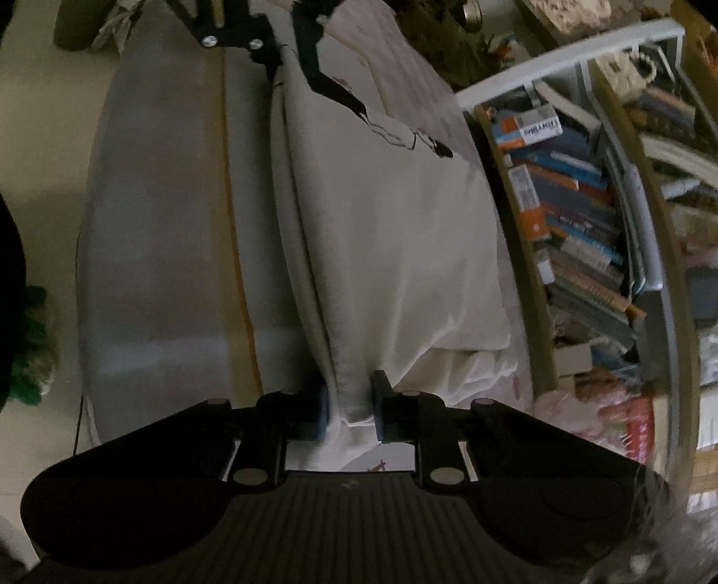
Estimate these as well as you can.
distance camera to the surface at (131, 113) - 11.8cm.
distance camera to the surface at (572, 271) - 53.7cm.
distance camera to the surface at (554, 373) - 50.6cm.
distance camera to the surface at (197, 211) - 13.9cm.
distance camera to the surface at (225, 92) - 16.2cm.
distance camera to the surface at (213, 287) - 13.8cm.
